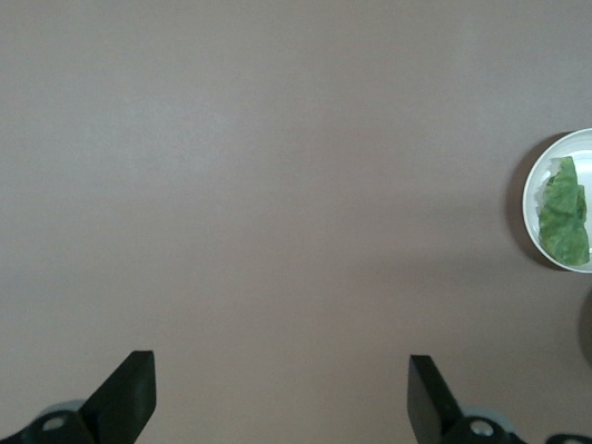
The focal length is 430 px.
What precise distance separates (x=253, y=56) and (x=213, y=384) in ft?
1.534

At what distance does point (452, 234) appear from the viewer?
597mm

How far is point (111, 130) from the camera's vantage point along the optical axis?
0.594 metres

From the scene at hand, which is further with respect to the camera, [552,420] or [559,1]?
[552,420]

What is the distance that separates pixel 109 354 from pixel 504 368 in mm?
574

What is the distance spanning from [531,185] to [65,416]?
0.602m

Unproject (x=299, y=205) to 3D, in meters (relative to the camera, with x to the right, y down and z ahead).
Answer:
(0.006, -0.023, 0.599)

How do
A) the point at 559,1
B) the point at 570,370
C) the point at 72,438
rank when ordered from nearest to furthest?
the point at 72,438
the point at 559,1
the point at 570,370

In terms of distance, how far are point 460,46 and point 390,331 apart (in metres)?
0.405

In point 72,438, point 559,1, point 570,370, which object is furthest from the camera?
point 570,370

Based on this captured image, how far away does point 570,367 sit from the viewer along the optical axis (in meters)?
0.616

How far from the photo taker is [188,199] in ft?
1.978

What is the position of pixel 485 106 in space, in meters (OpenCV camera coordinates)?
(0.259, -0.158, 0.574)

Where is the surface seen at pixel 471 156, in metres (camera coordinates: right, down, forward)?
(0.241, -0.090, 0.583)

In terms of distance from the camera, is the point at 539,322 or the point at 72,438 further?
the point at 539,322

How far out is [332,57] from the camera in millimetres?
573

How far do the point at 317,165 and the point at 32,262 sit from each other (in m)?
0.426

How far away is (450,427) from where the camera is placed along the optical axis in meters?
0.112

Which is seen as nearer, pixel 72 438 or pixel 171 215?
pixel 72 438

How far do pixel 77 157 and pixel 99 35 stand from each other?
0.168 metres

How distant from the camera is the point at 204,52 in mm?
577

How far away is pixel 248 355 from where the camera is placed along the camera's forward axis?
628 millimetres

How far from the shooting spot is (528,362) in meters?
0.617
